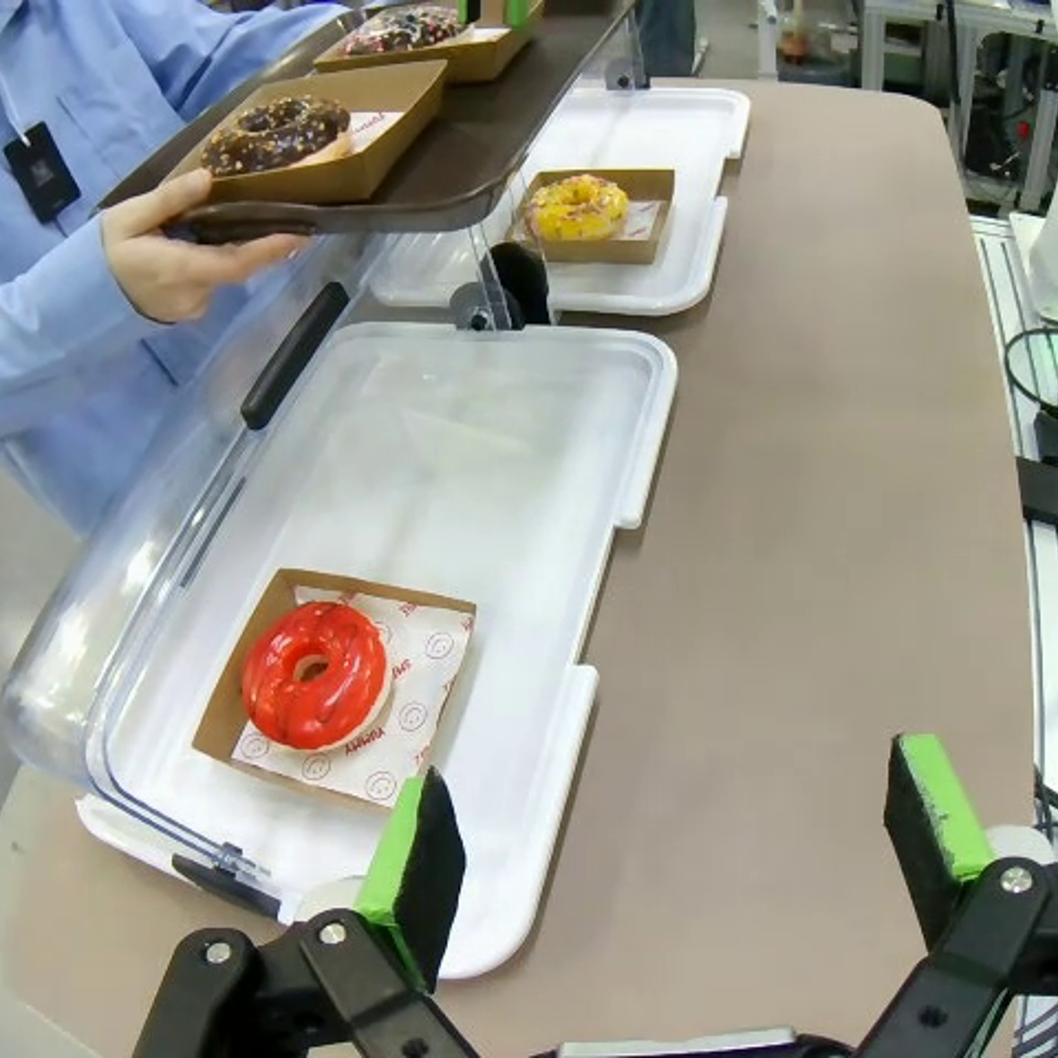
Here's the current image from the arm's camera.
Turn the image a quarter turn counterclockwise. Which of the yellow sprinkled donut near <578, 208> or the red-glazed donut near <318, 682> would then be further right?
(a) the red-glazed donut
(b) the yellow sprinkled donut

a

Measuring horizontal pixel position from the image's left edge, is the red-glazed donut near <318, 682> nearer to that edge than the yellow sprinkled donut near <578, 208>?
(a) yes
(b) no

a

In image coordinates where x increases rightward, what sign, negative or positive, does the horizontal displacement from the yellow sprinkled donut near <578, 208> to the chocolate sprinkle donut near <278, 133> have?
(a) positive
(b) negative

b

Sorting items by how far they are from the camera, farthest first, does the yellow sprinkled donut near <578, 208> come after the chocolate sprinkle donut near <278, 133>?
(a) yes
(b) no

b

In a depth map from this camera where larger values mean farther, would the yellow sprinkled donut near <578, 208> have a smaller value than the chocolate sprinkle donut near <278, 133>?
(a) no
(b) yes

a

